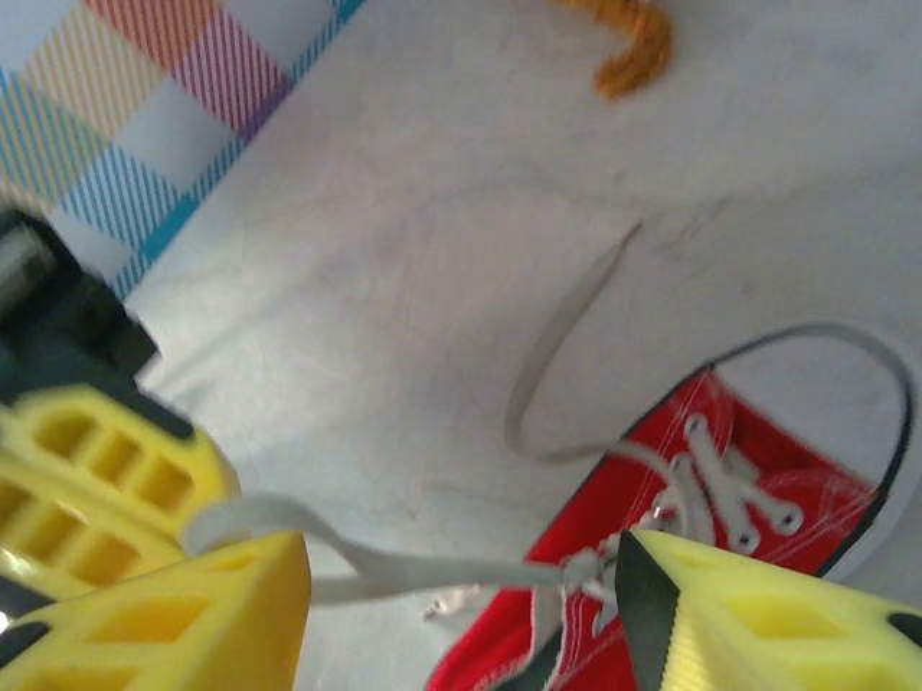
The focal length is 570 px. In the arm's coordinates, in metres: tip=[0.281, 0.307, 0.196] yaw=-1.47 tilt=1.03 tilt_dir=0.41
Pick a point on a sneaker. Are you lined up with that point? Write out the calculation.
Sneaker: pixel (782, 439)
Spot straight below the gripper: (661, 613)
Error right in the picture: about 0.059 m
Error up in the picture: about 0.052 m
Picture right, in the arm's axes = (cos(yaw), sin(yaw)) = (cos(-1.47), sin(-1.47)) = (0.101, -0.995)
Picture up, in the arm's axes = (-sin(yaw), cos(yaw)) = (0.995, 0.101)
Move = error right * picture right + error up * picture up = 0.059 * (0.101, -0.995) + 0.052 * (0.995, 0.101) = (0.058, -0.053) m
Goal = tip + move = (0.281, 0.307) + (0.058, -0.053) = (0.339, 0.254) m
Distance to move = sqrt(0.058^2 + (-0.053)^2) = 0.079 m
Lined up (within 0.02 m)? 0.079 >= 0.02, so no
